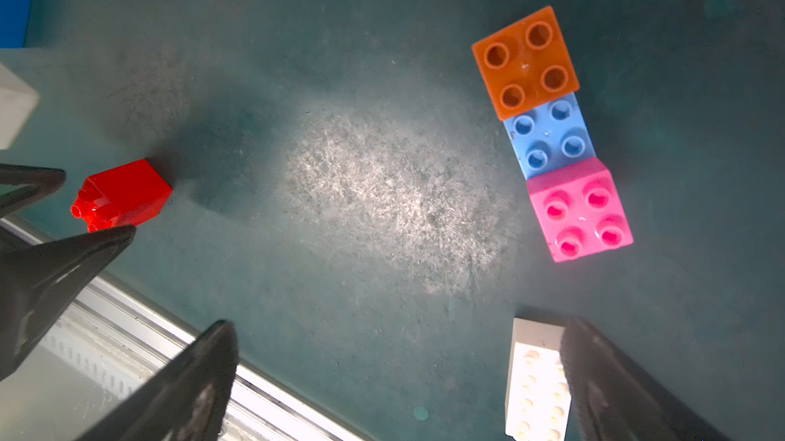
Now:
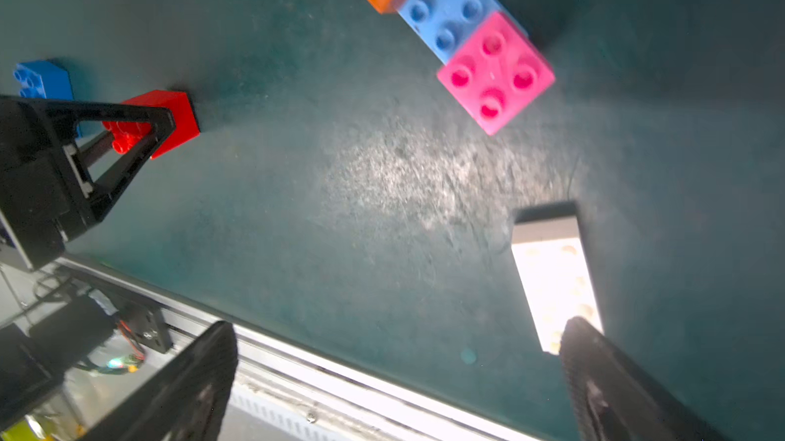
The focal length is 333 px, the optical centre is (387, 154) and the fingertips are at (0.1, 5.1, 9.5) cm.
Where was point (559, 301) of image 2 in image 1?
[538, 398]
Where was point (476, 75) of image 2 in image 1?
[569, 213]
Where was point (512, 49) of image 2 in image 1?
[609, 206]
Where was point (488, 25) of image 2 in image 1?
[595, 175]
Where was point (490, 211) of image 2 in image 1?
[497, 299]
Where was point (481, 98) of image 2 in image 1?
[564, 232]
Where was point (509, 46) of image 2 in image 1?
[607, 202]
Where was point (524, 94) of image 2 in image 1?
[606, 246]
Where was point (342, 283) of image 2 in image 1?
[314, 313]
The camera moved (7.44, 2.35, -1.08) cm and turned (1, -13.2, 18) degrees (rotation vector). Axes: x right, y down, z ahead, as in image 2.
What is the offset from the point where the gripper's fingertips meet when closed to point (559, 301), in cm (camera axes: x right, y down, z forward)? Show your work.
In image 1: (538, 398)
Lens distortion: small
With the camera's turn undone = (538, 398) rotated by (-1, 13.2, -18) degrees = (734, 369)
Shift in x = 734 - 559 = 175 px
Pixels from centre = 734 - 387 = 347 px
Depth = (focal length · move right - pixels from centre · move ahead) / shift = (333 · 7.44 - 347 · (-1.08)) / 175 = (2477.52 - (-374.76)) / 175 = 2852.28 / 175 = 16.3 cm
Right of the camera ≈ 8.4 cm
Down from the camera ≈ 6.7 cm
From the fingertips = (right, down, depth) - fingertips = (8.4, 6.7, 16.3) - (0.1, 5.1, 9.5) = (8.3, 1.6, 6.8) cm
If I closed now, would that point be between the fingertips? no
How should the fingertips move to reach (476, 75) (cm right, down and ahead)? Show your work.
In image 1: (569, 213)
Lens distortion: small
With the camera's turn undone = (569, 213) rotated by (-1, 13.2, -18) degrees = (698, 147)
Shift in x = 698 - 476 = 222 px
Pixels from centre = 698 - 387 = 311 px
Depth = (focal length · move right - pixels from centre · move ahead) / shift = (333 · 7.44 - 311 · (-1.08)) / 222 = (2477.52 - (-335.88)) / 222 = 2813.4 / 222 = 12.7 cm
Right of the camera ≈ 3.4 cm
Down from the camera ≈ -2.8 cm
From the fingertips = (right, down, depth) - fingertips = (3.4, -2.8, 12.7) - (0.1, 5.1, 9.5) = (3.3, -7.9, 3.2) cm
If I closed now, would that point be between the fingertips? no
